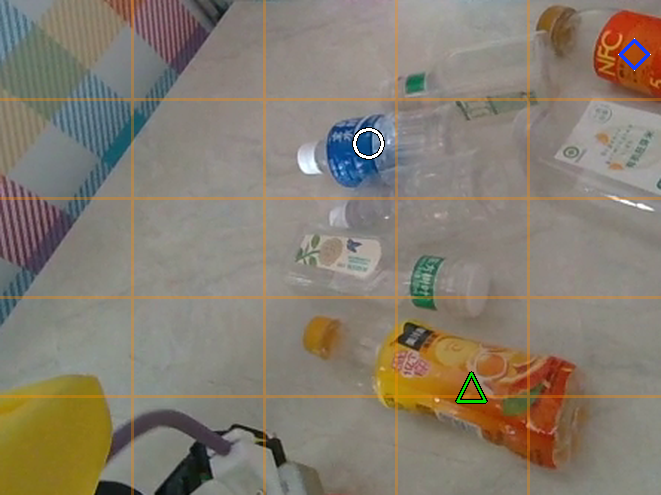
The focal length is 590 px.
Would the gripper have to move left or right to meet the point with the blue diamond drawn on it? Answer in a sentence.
To grasp the point with the blue diamond drawn on it, the jaws have to slide right.
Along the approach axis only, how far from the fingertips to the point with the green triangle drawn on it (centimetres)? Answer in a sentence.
The along-axis distance from the fingertips to the point with the green triangle drawn on it works out to 19.8 centimeters.
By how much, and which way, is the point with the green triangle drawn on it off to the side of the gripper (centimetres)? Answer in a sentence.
For the fingers to line up with the point with the green triangle drawn on it, the hand should shift 4.8 centimeters to the right.
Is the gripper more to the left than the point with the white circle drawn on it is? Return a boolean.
False
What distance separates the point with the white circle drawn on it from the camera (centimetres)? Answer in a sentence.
The z-distance from the camera to the point with the white circle drawn on it is 50.8 centimeters.
